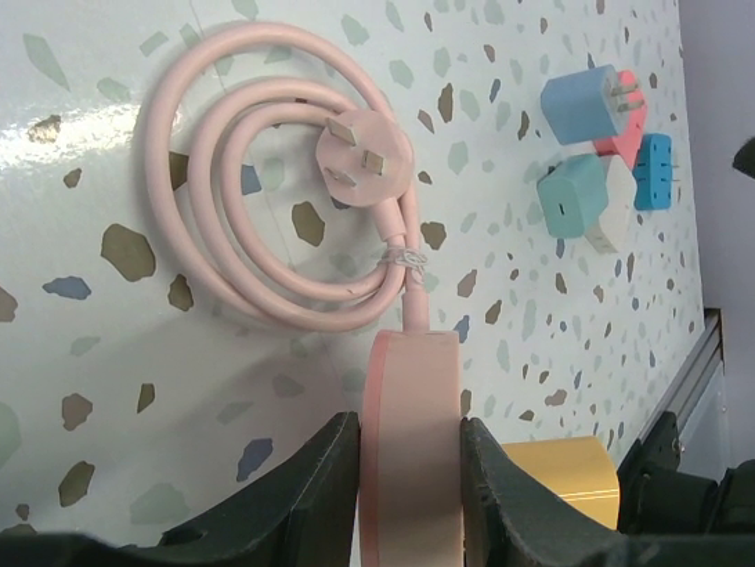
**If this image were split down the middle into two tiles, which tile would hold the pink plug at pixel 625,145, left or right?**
right

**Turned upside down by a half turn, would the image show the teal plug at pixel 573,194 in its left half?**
yes

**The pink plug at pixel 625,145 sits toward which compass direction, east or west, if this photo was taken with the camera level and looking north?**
east

